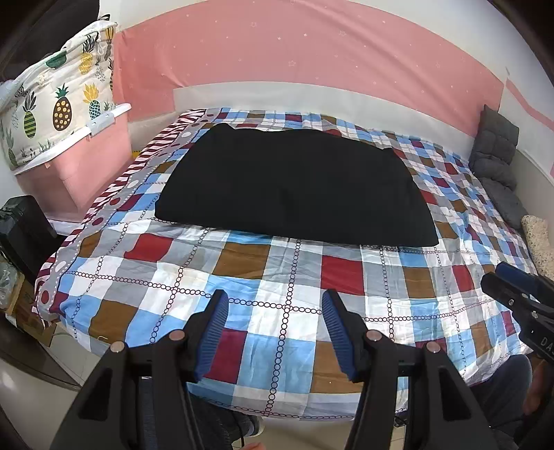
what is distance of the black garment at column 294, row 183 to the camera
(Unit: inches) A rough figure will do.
14in
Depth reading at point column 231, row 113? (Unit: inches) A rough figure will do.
31in
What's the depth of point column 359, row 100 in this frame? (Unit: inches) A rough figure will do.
29in
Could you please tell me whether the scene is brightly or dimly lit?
The scene is brightly lit, with the pale surfaces showing up clearly.
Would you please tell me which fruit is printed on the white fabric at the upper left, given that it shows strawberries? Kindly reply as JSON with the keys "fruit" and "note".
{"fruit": "pineapple", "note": "The fabric is printed with pineapples, not strawberries."}
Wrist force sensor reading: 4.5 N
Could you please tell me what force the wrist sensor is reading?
The wrist force sensor is reading 4.5 N.
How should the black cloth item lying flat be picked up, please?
Pinch an edge and lift gently.
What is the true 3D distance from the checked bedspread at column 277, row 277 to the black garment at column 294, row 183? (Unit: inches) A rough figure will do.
6in
